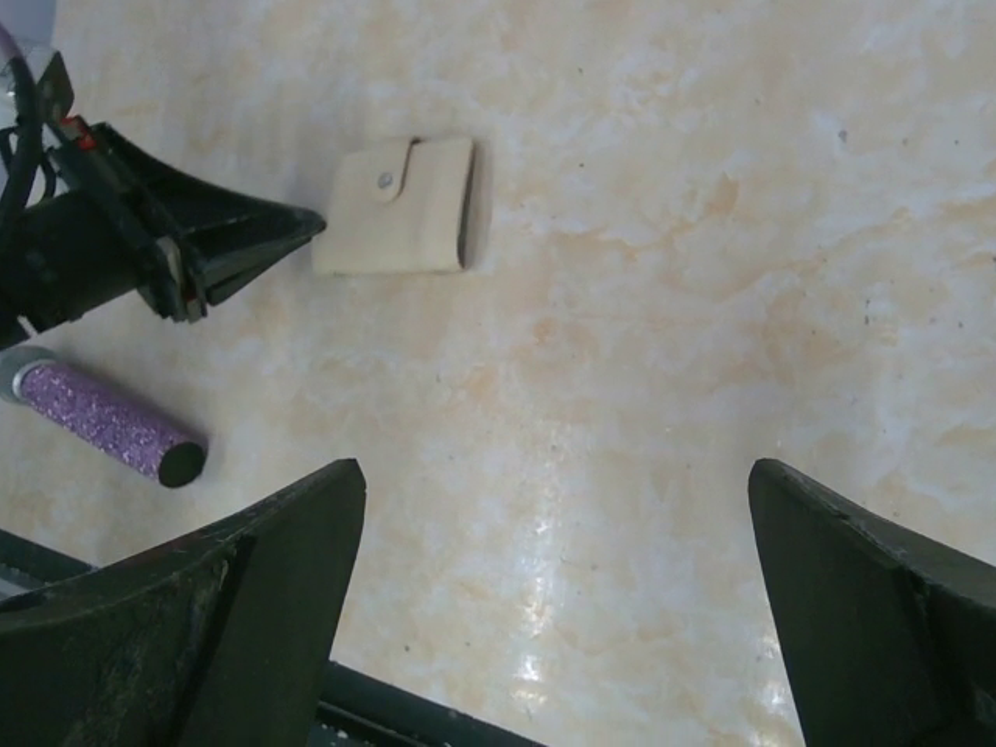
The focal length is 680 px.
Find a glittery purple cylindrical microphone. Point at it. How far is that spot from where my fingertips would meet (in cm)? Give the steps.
Where the fingertips would meet: pixel (555, 471), depth ~ 14.9 cm
Glittery purple cylindrical microphone: pixel (103, 416), depth ~ 48.0 cm
Forward = object depth - fingertip depth = 48.0 - 14.9 = 33.1 cm
Right of the fingertips ~ -33.4 cm
Down from the fingertips ~ 0.7 cm
Distance = sqrt(forward**2 + right**2 + down**2) = sqrt(33.1**2 + (-33.4)**2 + 0.7**2) = 47.0 cm
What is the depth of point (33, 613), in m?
0.07
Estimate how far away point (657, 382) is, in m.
0.33
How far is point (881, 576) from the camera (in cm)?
8.6
